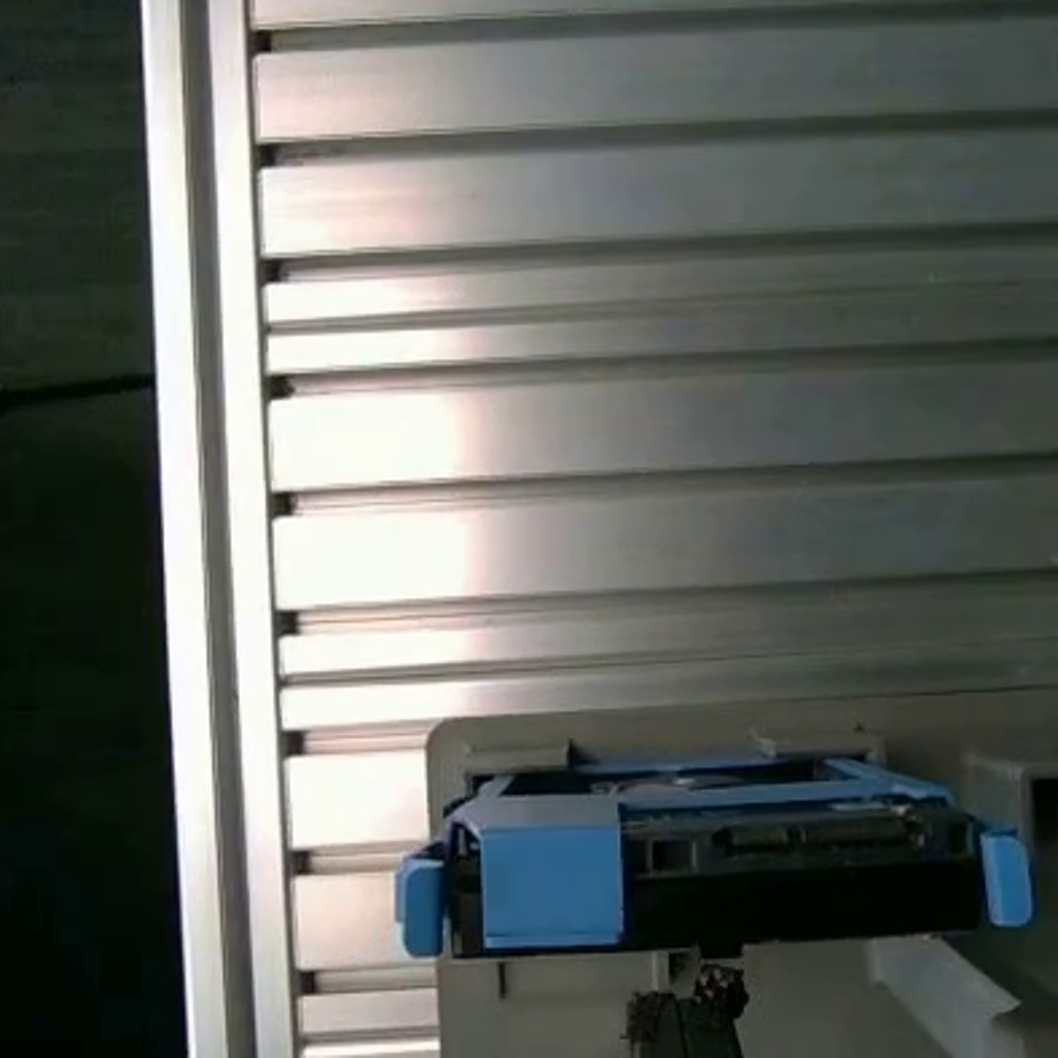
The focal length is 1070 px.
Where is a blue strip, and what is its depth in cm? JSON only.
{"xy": [1000, 849], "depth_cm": 19.1}
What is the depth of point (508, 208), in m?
0.356
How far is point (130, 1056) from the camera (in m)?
1.132
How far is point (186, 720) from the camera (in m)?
0.349
